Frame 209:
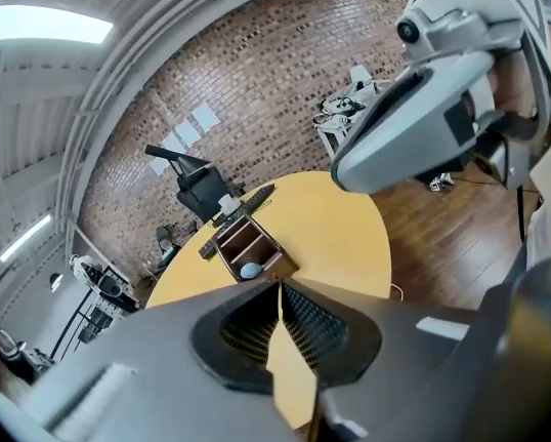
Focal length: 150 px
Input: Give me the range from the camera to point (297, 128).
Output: 1.54 metres
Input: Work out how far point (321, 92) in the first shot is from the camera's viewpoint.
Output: 1.30 metres
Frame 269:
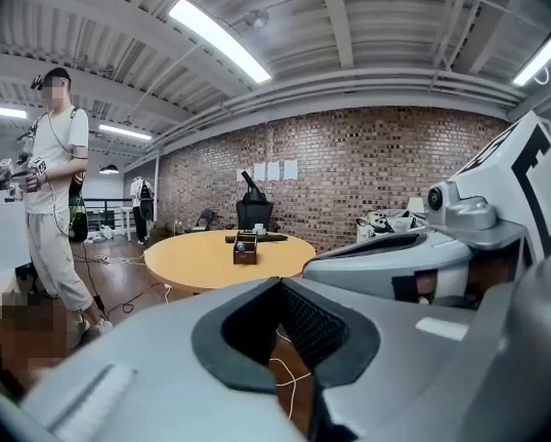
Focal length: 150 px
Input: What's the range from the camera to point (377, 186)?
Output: 1.75 metres
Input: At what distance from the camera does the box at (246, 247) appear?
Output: 0.73 metres
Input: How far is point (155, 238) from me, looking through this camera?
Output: 3.44 metres
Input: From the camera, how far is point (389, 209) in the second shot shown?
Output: 1.72 metres
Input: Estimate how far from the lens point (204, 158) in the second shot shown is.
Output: 3.07 metres
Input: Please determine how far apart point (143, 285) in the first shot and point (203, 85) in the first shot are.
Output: 4.27 metres
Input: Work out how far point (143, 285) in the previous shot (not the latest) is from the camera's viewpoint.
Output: 2.99 metres
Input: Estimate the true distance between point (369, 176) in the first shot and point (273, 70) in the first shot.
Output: 1.88 metres
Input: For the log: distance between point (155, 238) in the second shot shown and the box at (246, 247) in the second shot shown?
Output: 4.03 metres
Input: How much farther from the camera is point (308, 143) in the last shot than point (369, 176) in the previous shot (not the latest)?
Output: 2.01 metres
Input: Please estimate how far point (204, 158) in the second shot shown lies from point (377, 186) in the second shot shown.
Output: 3.34 metres
